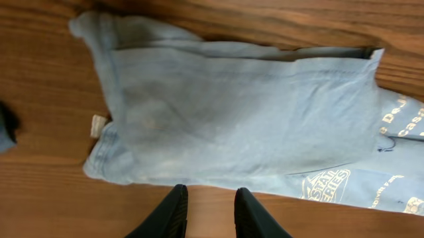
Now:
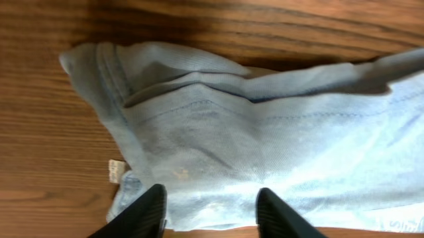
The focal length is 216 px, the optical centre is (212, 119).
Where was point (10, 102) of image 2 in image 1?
[79, 84]
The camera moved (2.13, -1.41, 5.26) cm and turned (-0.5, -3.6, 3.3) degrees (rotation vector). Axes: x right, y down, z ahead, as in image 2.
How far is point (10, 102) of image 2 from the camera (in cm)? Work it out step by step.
In image 1: (79, 84)
Lens distortion: small
Without the rotation = (79, 84) rotated by (0.5, 3.6, -3.3) degrees = (95, 90)
Shift in x = 95 - 10 = 85 px
Pixels from centre = 95 - 212 = -117 px
Depth = (focal length * move right - pixels from centre * move ahead) / shift = (216 * 2.13 - (-117) * 5.26) / 85 = (460.08 - (-615.42)) / 85 = 1075.5 / 85 = 12.7 cm
